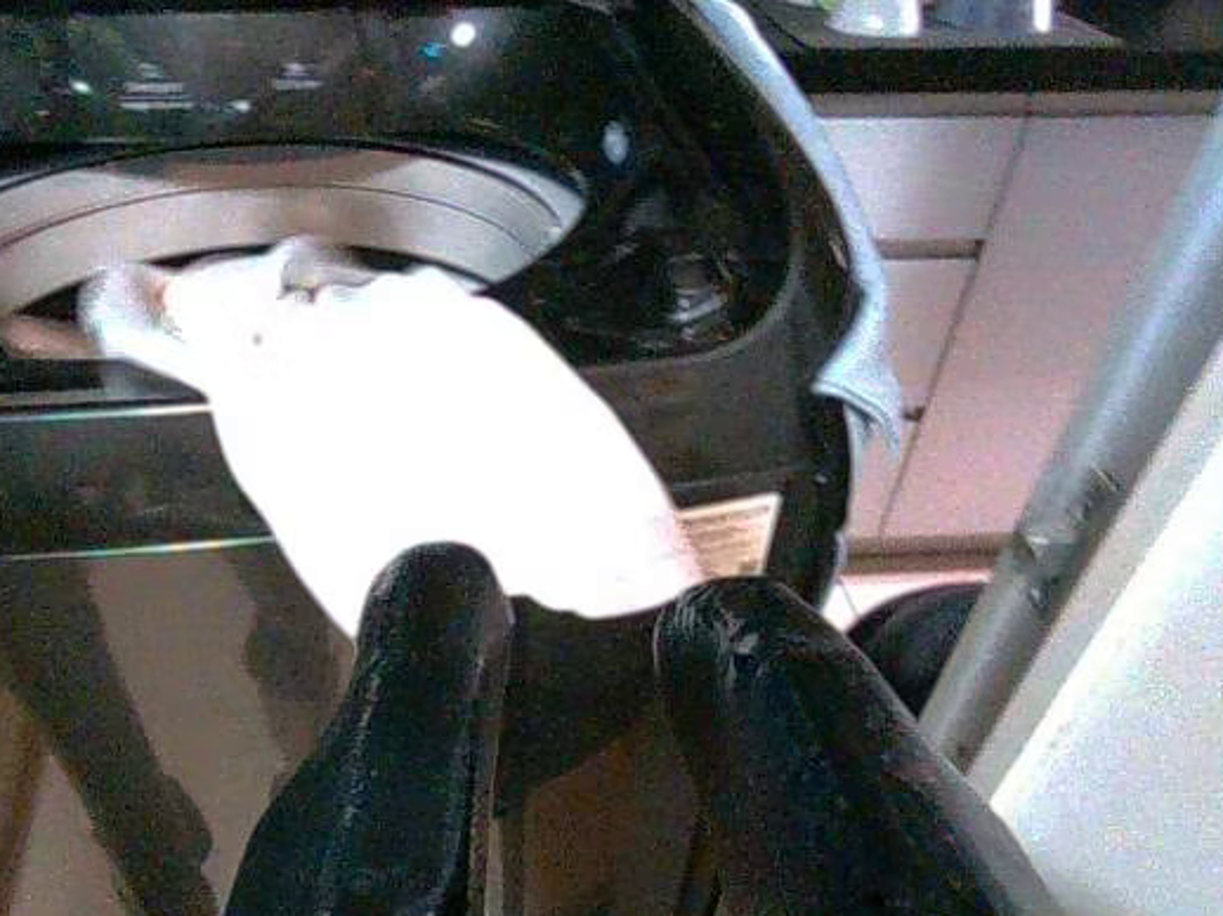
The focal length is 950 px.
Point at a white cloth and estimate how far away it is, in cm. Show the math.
Location: (393, 414)
Endpoints: (274, 535), (523, 322)
Size in the image = √((523 - 274)² + (535 - 322)²) = 328 px
Actual size ≈ 9.7 cm
Depth = focal length · actual size / size in the image = 950 · 9.7 / 328 = 28.1 cm
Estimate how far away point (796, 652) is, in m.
0.08
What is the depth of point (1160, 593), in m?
0.28
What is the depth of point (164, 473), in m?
0.30
